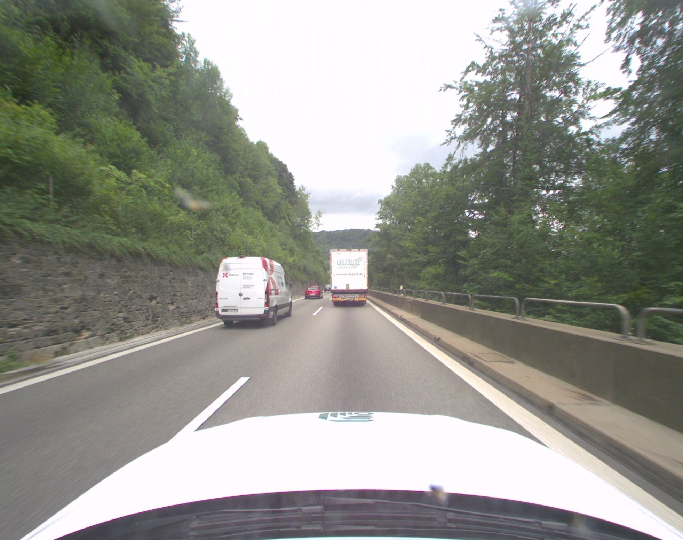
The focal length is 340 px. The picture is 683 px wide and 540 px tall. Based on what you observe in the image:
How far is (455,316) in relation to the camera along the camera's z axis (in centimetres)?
944

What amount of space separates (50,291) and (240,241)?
1670cm

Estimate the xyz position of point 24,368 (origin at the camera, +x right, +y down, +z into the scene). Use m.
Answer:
(-5.87, 1.81, 6.21)

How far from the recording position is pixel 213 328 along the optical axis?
11.1 metres

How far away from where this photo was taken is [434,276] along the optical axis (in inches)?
1197

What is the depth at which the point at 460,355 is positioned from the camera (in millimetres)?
6849

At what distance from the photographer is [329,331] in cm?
1101

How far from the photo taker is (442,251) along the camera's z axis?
26381 mm

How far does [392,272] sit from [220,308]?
180 feet

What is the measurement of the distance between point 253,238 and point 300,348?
23717 mm

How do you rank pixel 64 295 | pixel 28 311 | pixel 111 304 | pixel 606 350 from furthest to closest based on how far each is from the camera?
pixel 111 304 → pixel 64 295 → pixel 28 311 → pixel 606 350

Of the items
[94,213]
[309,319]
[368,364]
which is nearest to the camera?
[368,364]

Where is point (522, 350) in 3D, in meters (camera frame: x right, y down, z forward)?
(3.14, 1.38, 5.78)

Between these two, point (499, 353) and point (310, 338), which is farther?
point (310, 338)

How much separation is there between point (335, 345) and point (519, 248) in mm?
15819

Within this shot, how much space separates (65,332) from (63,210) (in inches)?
126

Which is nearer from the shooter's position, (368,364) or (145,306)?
(368,364)

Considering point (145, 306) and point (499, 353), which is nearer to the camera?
point (499, 353)

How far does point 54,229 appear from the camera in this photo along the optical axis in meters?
8.08

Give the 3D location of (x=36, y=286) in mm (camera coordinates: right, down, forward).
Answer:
(-6489, 356, 7204)

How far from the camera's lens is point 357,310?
20.1m

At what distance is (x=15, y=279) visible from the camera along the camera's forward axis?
22.3 feet

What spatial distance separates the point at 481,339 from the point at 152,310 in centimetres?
993
